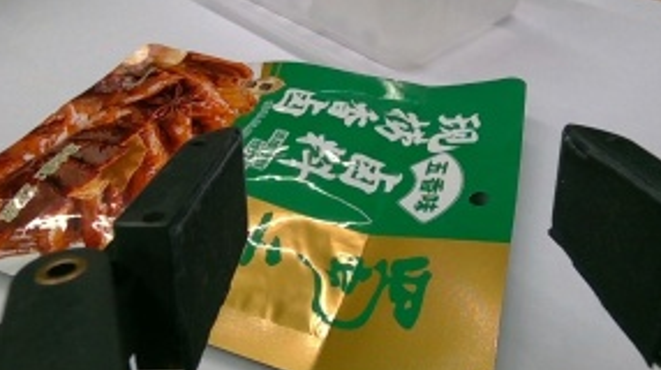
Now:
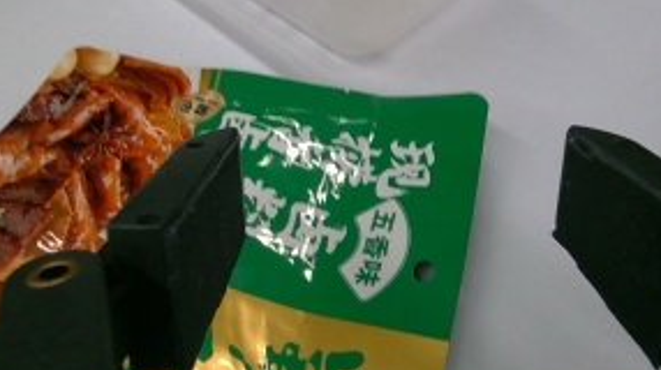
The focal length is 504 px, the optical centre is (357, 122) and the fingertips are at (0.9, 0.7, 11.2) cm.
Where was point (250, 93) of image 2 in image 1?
[309, 79]
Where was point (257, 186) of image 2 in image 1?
[319, 138]
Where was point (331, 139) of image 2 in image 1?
[384, 112]
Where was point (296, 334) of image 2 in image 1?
[359, 250]
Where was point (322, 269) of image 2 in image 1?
[381, 203]
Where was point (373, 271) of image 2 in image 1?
[431, 202]
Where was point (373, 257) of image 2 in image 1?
[430, 193]
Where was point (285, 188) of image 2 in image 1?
[345, 142]
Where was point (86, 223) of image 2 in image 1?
[160, 156]
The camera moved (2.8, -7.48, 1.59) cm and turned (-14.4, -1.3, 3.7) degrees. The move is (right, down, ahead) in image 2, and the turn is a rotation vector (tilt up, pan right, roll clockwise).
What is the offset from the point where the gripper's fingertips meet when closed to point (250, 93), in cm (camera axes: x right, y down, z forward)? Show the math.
Same point in image 1: (309, 79)
Lens distortion: small
With the camera's turn undone = (309, 79) rotated by (14.4, 1.3, -3.7) degrees = (311, -51)
Parallax in y = -51 - 93 = -144 px
Pixels from centre = -51 - 122 = -173 px
Depth = (focal length · move down - pixels from centre · move ahead) / parallax = (504 · (-7.48) - (-173) · 1.59) / (-144) = (-3769.92 - (-275.07)) / (-144) = -3494.85 / (-144) = 24.3 cm
Right of the camera = (x - centre x) · depth / focal length = (250 - 357) · 24.3 / 504 = -5.2 cm
Down from the camera = (y - centre y) · depth / focal length = (93 - 122) · 24.3 / 504 = -1.4 cm
From the fingertips = (right, down, depth) - fingertips = (-5.2, -1.4, 24.3) - (0.9, 0.7, 11.2) = (-6.1, -2.1, 13.1) cm
Between the fingers? no
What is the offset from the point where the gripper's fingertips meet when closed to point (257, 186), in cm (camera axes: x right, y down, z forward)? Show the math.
Same point in image 1: (319, 138)
Lens distortion: small
With the camera's turn undone = (319, 138) rotated by (14.4, 1.3, -3.7) degrees = (327, 12)
Parallax in y = 12 - 186 = -174 px
Pixels from centre = 12 - 122 = -110 px
Depth = (focal length · move down - pixels from centre · move ahead) / parallax = (504 · (-7.48) - (-110) · 1.59) / (-174) = (-3769.92 - (-174.9)) / (-174) = -3595.02 / (-174) = 20.7 cm
Right of the camera = (x - centre x) · depth / focal length = (257 - 357) · 20.7 / 504 = -4.1 cm
Down from the camera = (y - centre y) · depth / focal length = (186 - 122) · 20.7 / 504 = 2.6 cm
From the fingertips = (right, down, depth) - fingertips = (-4.1, 2.6, 20.7) - (0.9, 0.7, 11.2) = (-5.0, 1.9, 9.5) cm
Between the fingers? no
